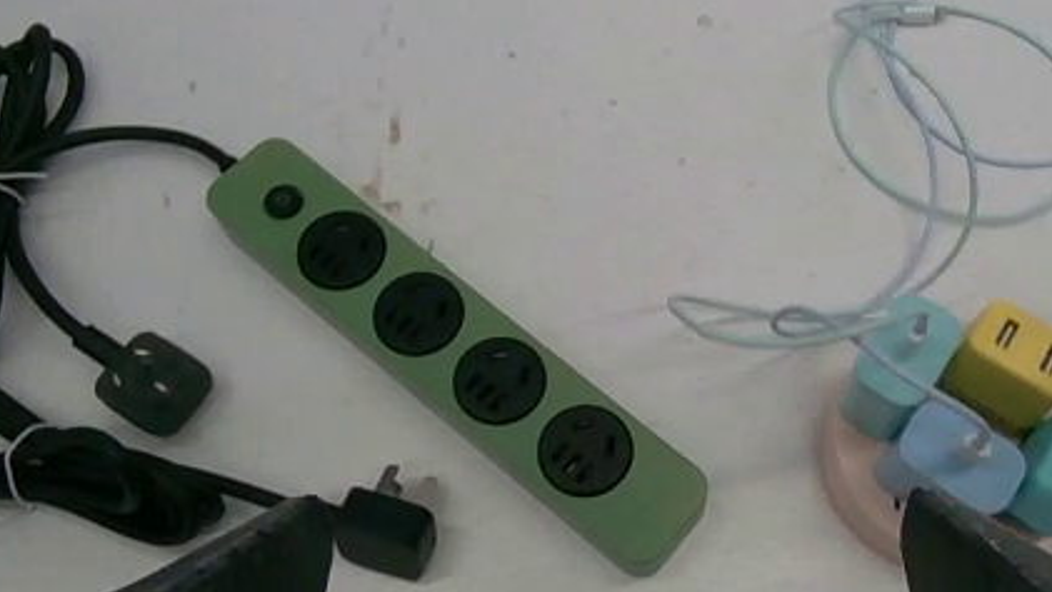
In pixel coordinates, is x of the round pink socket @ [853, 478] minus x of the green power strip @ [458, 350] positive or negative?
positive
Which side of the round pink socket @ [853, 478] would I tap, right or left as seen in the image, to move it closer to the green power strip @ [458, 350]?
right
